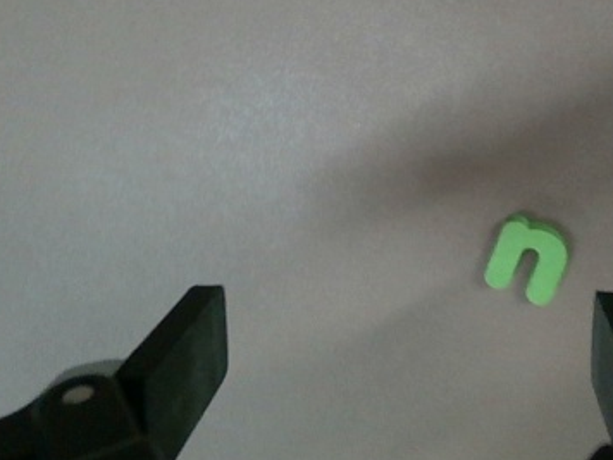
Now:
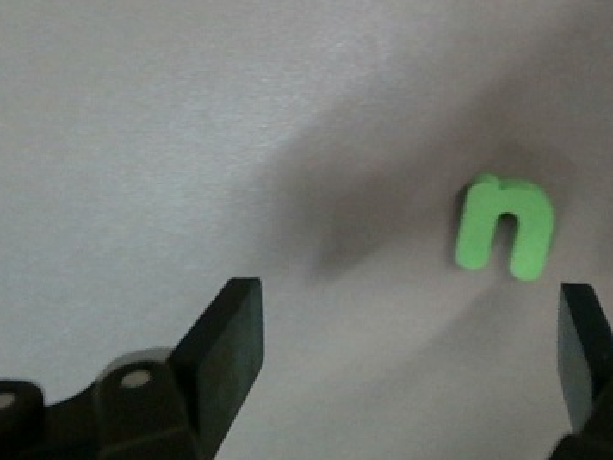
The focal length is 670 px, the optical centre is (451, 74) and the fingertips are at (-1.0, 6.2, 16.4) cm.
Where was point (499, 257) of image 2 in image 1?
[518, 283]
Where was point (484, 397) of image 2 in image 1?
[485, 394]
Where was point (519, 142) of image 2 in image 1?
[549, 193]
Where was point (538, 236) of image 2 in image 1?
[552, 272]
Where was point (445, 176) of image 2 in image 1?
[485, 210]
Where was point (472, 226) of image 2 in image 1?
[501, 254]
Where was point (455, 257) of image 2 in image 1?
[484, 276]
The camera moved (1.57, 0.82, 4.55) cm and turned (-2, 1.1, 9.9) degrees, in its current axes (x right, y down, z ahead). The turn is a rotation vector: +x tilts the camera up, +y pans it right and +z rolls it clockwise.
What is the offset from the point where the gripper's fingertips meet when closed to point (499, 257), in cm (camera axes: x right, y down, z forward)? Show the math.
Same point in image 1: (518, 283)
Lens distortion: small
Corrected for the turn = (518, 283) rotated by (2, -1.1, -9.9) degrees = (537, 244)
Shift in x = 537 - 499 = 38 px
Pixels from centre = 537 - 451 = 86 px
Depth = (focal length * move right - pixels from centre * move ahead) / shift = (670 * 1.57 - 86 * 4.55) / 38 = (1051.9 - 391.3) / 38 = 660.6 / 38 = 17.4 cm
Right of the camera = (x - centre x) * depth / focal length = (499 - 451) * 17.4 / 670 = 1.2 cm
Down from the camera = (y - centre y) * depth / focal length = (257 - 74) * 17.4 / 670 = 4.8 cm
Offset = (right, down, depth) - fingertips = (1.2, 4.8, 17.4) - (-1.0, 6.2, 16.4) = (2.2, -1.4, 1.0) cm
Between the fingers? maybe
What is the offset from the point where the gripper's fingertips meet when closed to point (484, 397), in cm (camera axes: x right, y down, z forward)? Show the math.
Same point in image 1: (485, 394)
Lens distortion: small
Corrected for the turn = (485, 394) rotated by (2, -1.1, -9.9) degrees = (523, 356)
Shift in y = 356 - 397 = -41 px
Pixels from centre = 356 - 74 = 282 px
Depth = (focal length * move down - pixels from centre * move ahead) / shift = (670 * 0.82 - 282 * 4.55) / (-41) = (549.4 - 1283.1) / (-41) = -733.7 / (-41) = 17.9 cm
Right of the camera = (x - centre x) * depth / focal length = (484 - 451) * 17.9 / 670 = 0.9 cm
Down from the camera = (y - centre y) * depth / focal length = (397 - 74) * 17.9 / 670 = 8.6 cm
Offset = (right, down, depth) - fingertips = (0.9, 8.6, 17.9) - (-1.0, 6.2, 16.4) = (1.9, 2.4, 1.5) cm
Between the fingers? no
